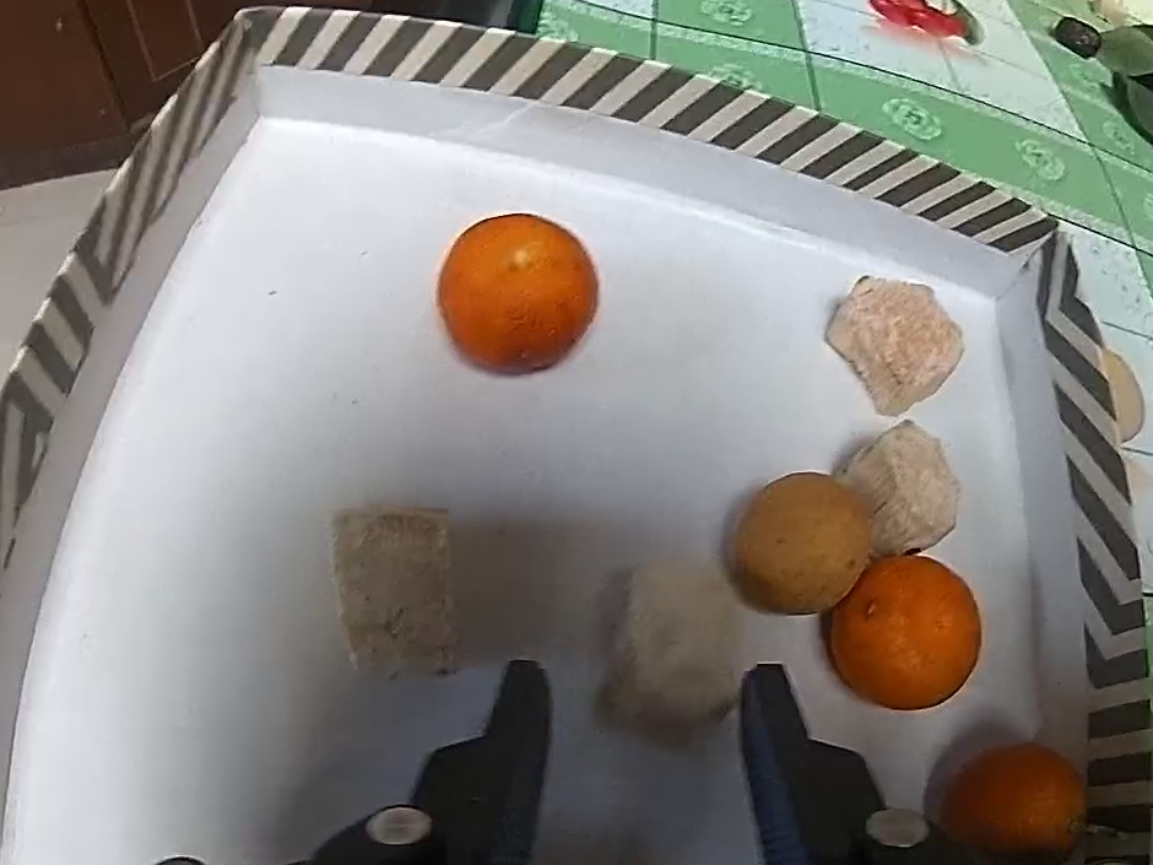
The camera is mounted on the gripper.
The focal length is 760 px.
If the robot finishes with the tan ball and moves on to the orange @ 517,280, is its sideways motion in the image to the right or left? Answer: left
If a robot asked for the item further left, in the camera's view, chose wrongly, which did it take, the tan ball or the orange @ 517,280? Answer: the tan ball
